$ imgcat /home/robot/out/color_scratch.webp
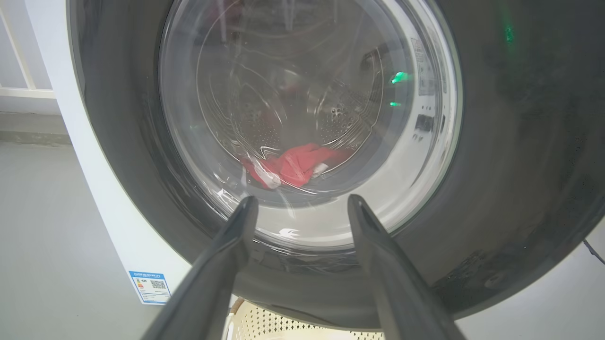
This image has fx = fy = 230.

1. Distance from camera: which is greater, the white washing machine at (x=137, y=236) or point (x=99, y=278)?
Point (x=99, y=278).
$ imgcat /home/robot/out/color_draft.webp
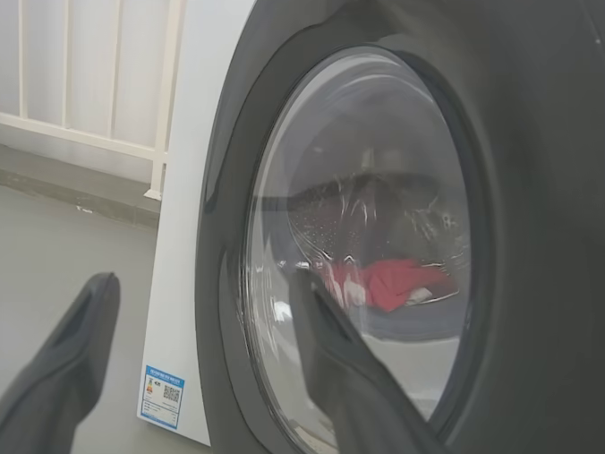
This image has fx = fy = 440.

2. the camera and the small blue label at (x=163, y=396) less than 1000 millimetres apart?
Yes.
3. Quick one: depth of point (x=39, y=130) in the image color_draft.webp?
About 1226 millimetres.
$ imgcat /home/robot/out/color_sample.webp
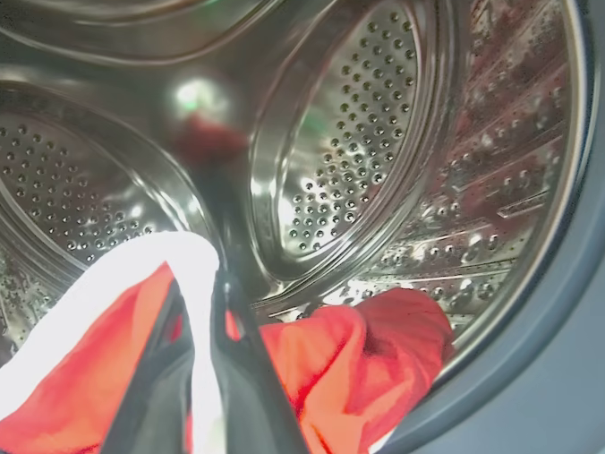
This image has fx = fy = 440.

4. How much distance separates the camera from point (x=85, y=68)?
About 355 millimetres.
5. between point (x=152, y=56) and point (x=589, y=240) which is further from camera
Point (x=152, y=56).
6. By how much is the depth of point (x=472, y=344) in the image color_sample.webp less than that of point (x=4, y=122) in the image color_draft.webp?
967 millimetres.
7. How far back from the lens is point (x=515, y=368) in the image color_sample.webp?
About 218 millimetres.
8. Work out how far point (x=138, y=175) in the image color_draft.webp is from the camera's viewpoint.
About 1393 millimetres.
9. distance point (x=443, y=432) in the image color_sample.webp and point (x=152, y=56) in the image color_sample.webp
About 352 millimetres.
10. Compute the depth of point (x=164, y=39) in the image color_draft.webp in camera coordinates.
About 1098 millimetres.
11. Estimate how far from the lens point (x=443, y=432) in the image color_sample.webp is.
About 229 millimetres.
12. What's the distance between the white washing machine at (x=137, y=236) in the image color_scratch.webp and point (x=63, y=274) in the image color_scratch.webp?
About 408 millimetres.
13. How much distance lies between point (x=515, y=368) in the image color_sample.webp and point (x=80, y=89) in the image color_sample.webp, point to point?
About 377 millimetres.
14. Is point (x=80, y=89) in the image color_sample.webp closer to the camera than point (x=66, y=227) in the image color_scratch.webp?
Yes.
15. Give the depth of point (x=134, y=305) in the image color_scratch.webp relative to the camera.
About 501 millimetres.
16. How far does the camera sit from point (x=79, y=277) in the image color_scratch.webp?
About 544 millimetres.
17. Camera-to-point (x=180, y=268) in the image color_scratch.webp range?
About 419 millimetres.
